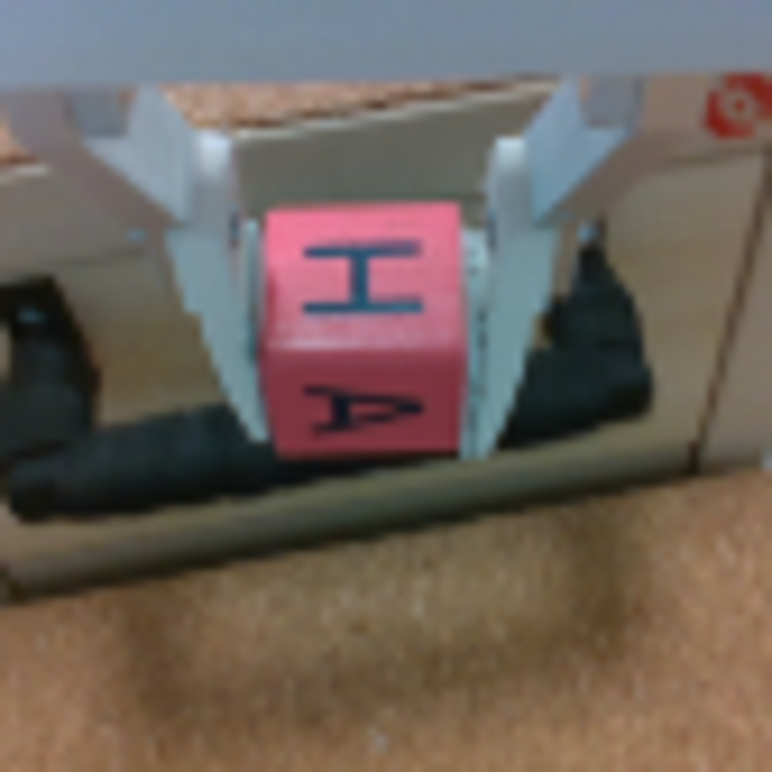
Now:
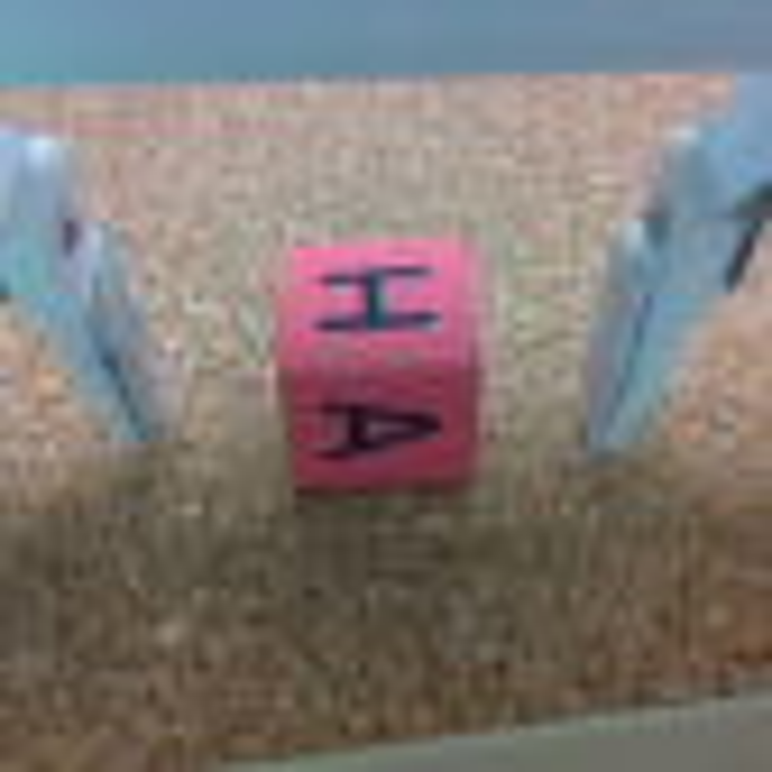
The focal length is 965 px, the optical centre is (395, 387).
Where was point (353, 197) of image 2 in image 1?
out of view
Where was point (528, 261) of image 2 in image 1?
out of view
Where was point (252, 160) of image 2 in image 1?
out of view
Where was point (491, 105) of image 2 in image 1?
out of view
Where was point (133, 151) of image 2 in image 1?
out of view
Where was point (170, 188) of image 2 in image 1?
out of view
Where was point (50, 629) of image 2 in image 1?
out of view
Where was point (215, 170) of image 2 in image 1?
out of view
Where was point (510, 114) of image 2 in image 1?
out of view
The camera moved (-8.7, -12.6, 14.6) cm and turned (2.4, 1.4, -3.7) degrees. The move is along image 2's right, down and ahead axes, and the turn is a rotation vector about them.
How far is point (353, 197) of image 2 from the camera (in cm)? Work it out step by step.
Match in image 1: out of view, so can't triangulate
Depth ≈ 25.9 cm
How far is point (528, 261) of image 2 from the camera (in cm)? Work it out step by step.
Match in image 1: out of view, so can't triangulate
Depth ≈ 24.0 cm
